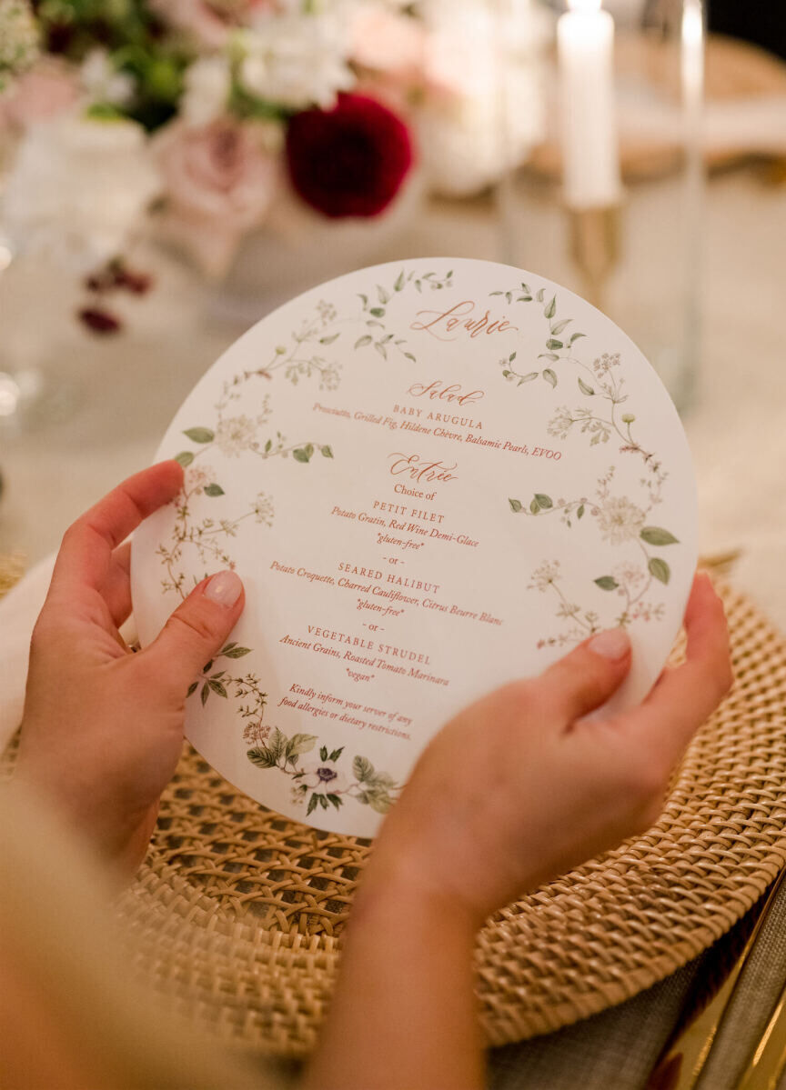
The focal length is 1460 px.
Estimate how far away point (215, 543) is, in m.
0.542
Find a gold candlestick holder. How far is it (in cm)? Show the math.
Pixel: (595, 247)
Endpoints: (595, 208), (598, 308)
Size in pixels = sqrt((598 - 595)**2 + (308 - 208)**2) = 100 px
True size ~ 6.2 cm
Distance = focal length * true size / size in pixels = 1460 * 6.2 / 100 = 90.5 cm
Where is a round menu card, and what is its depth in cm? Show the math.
Pixel: (416, 520)
Endpoints: (188, 729), (620, 333)
Size in pixels = sqrt((620 - 188)**2 + (729 - 333)**2) = 586 px
True size ~ 21.1 cm
Distance = focal length * true size / size in pixels = 1460 * 21.1 / 586 = 52.6 cm
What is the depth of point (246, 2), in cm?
83.6
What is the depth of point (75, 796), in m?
0.479
